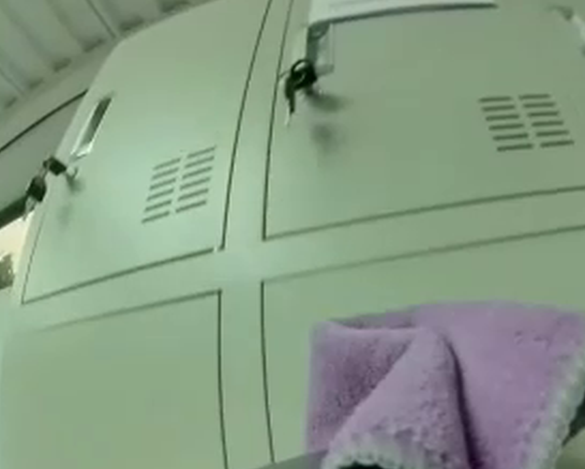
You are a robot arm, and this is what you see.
Please compute the straight-line distance between the surface at (x=556, y=292) and the surface at (x=189, y=204). Round it.
Answer:
27 cm
Please compute the straight-line distance between the surface at (x=371, y=148) and the surface at (x=446, y=114). Round it.
Answer:
7 cm
Please compute the straight-line distance between the surface at (x=204, y=288) and the surface at (x=245, y=345). Round it.
Answer:
5 cm
hey which is further back, the surface at (x=371, y=148) or the surface at (x=376, y=28)
Answer:
the surface at (x=376, y=28)
how far away is the surface at (x=245, y=345) from the camera in this shot
Round it.
Answer:
20 cm
